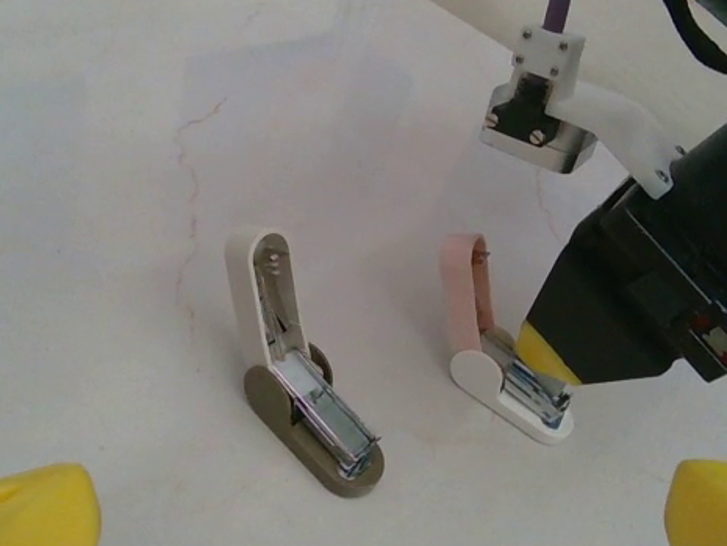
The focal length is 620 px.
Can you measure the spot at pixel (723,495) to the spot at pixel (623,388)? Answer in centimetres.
28
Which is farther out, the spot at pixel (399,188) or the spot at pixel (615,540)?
spot at pixel (399,188)
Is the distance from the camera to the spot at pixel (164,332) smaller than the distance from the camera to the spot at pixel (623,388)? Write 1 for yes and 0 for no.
1
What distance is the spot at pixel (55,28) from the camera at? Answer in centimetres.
42
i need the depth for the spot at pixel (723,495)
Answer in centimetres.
8
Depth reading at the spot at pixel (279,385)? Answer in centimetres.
24
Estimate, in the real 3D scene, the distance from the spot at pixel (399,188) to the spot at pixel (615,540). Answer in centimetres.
24
